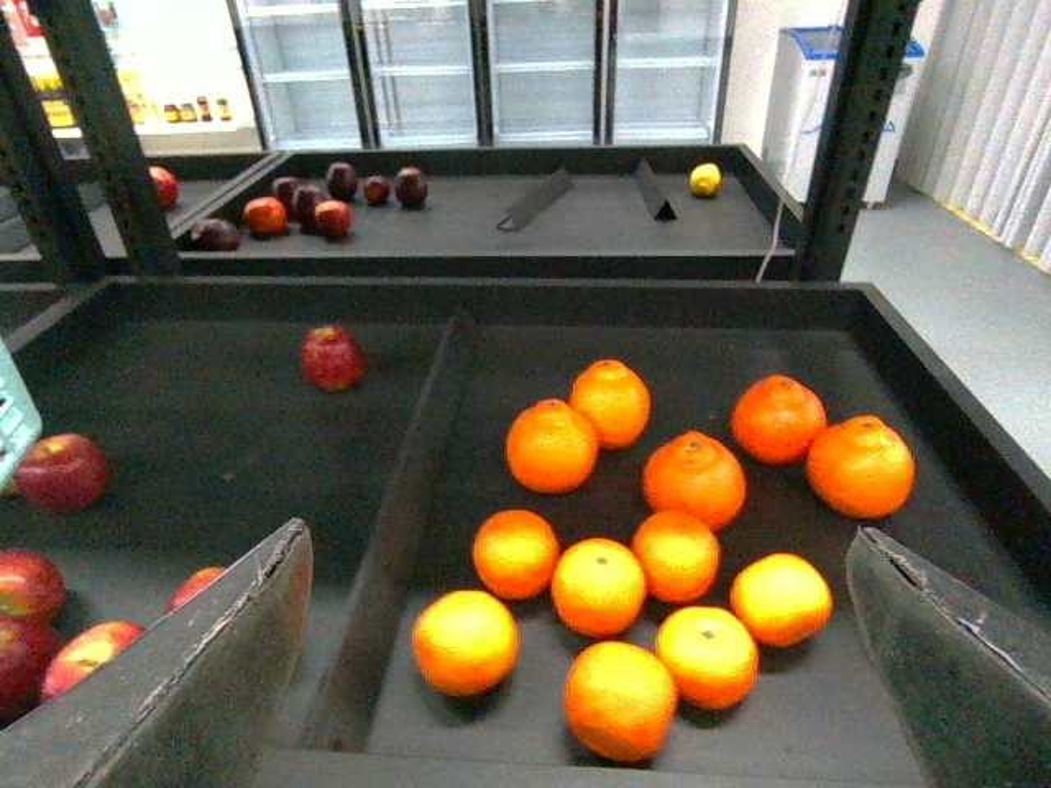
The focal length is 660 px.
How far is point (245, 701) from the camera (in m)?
0.080
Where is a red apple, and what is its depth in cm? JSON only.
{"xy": [334, 357], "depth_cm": 83.9}
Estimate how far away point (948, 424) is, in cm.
70.7
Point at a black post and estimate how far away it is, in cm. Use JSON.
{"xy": [877, 25], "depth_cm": 79.0}
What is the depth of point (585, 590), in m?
0.516
